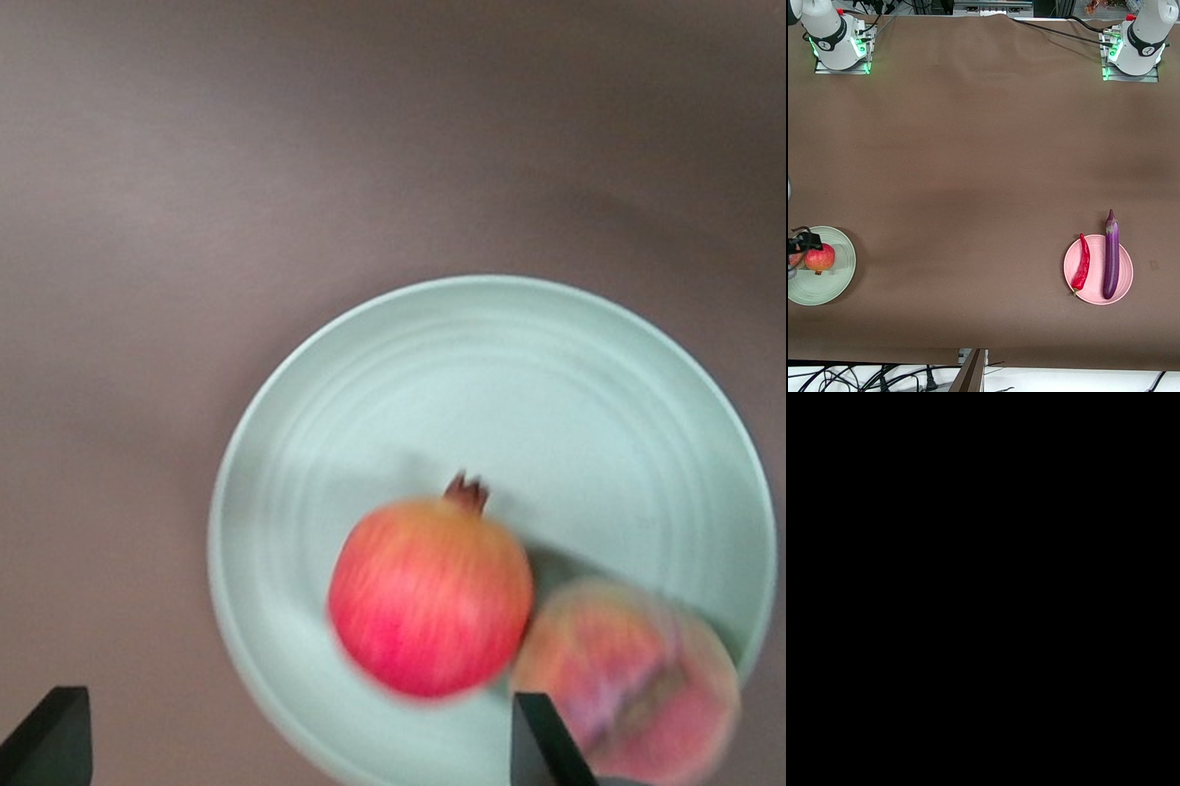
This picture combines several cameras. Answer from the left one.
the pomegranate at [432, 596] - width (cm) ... 7.9
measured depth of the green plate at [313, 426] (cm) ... 30.9
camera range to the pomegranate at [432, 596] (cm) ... 25.5
